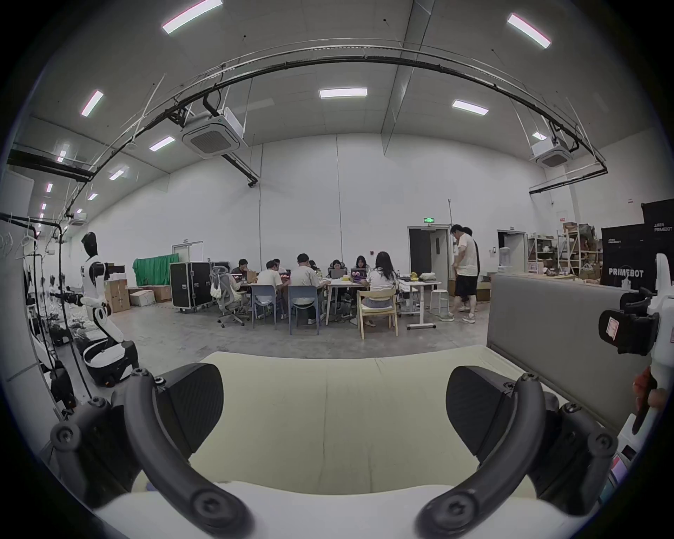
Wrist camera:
What's the length of the vector from pixel (352, 101) to pixel (271, 198), in cm?
377 cm.

Let me know the depth of pixel (411, 235). Report lengths in cm.
634 cm.

I need to know: is pixel (246, 240) over 400 cm from the camera?
Yes.

